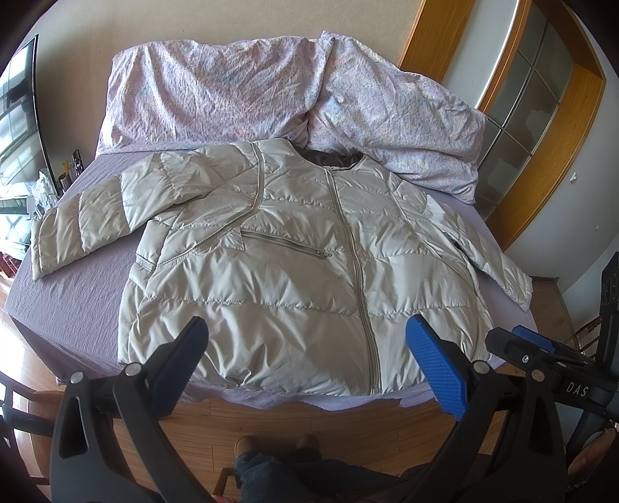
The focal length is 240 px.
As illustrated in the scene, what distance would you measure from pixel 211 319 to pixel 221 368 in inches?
2.15

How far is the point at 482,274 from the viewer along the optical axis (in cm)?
43.5

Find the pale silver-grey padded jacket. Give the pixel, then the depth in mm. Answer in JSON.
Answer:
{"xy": [279, 279], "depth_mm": 260}

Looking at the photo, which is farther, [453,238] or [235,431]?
[235,431]

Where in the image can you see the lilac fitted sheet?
[69, 293]

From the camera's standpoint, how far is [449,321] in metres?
0.27

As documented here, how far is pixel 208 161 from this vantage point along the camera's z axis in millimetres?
415

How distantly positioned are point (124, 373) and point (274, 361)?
0.500 ft

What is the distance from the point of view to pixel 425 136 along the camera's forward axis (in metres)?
0.54

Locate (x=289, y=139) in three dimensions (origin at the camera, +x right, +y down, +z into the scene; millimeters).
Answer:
(-45, -271, 526)

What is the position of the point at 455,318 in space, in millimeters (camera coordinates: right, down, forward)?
(211, 95, 285)

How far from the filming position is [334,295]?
28.2 centimetres

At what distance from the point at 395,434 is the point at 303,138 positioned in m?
1.22

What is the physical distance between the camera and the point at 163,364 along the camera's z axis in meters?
0.07

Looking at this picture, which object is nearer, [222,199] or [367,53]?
[222,199]

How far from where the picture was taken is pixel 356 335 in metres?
0.25

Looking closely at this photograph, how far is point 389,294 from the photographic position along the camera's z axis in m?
0.30

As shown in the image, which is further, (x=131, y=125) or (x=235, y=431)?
(x=235, y=431)

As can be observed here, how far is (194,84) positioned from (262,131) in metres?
0.21
